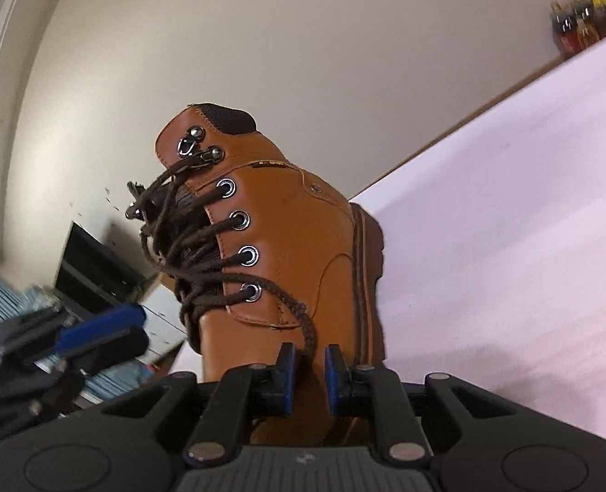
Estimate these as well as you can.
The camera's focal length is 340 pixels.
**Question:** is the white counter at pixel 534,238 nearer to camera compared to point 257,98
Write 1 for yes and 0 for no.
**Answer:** 1

